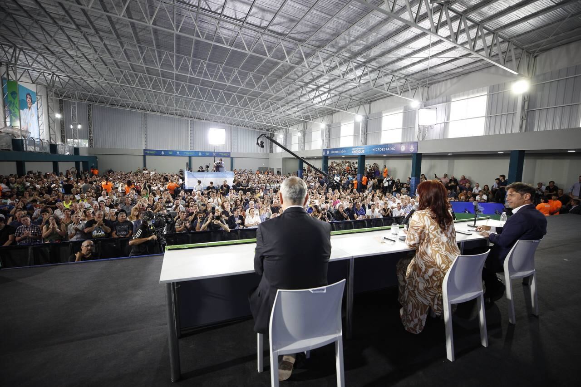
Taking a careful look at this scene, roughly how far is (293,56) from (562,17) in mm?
8759

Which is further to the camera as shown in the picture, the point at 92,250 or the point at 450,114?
the point at 450,114

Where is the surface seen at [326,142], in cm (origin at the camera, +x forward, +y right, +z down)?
(2286, 320, -451)

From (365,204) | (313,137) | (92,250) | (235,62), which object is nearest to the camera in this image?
(92,250)

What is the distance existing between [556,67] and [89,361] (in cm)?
1472

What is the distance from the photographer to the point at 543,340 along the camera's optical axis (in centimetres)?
240

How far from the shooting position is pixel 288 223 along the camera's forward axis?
164 cm

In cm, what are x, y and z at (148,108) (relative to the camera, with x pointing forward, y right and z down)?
(2383, -1311, -789)

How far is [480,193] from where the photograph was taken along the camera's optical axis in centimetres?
1034

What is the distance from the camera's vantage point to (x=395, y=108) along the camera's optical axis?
16.2 metres

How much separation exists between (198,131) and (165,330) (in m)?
27.3

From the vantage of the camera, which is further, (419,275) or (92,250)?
(92,250)

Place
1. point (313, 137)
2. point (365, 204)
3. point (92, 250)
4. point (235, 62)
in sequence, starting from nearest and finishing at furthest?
point (92, 250) → point (365, 204) → point (235, 62) → point (313, 137)

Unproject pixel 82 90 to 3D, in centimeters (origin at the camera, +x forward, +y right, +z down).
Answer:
(1959, -1582, -780)

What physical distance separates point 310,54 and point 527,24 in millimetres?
7381

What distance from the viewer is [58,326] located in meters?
2.54

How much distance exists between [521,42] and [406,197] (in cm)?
731

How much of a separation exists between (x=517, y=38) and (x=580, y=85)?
2646mm

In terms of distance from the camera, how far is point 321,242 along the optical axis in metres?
1.68

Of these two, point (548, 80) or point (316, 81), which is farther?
point (316, 81)

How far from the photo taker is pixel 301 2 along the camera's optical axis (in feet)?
24.9

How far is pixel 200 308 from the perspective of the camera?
8.48 ft

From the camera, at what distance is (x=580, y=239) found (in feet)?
17.8
